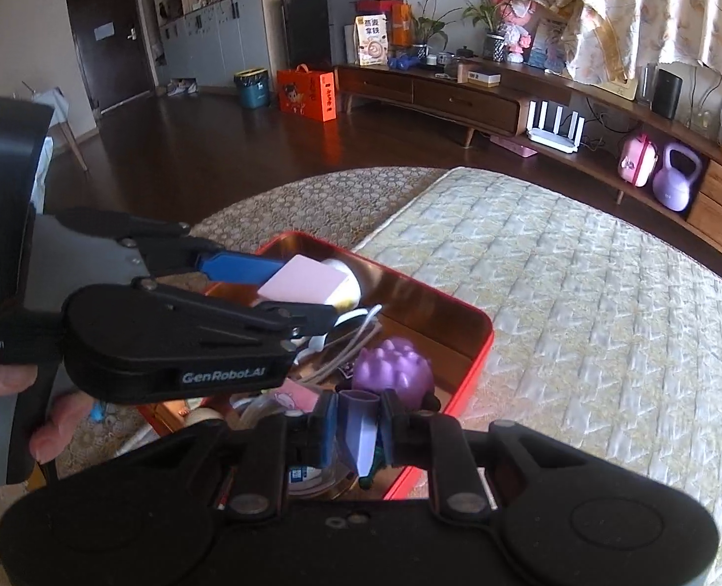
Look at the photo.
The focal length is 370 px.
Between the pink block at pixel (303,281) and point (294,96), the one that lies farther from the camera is point (294,96).
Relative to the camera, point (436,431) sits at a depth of 8.5 cm.
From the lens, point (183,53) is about 307.4 cm away.
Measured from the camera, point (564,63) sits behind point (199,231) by 80.6 cm.
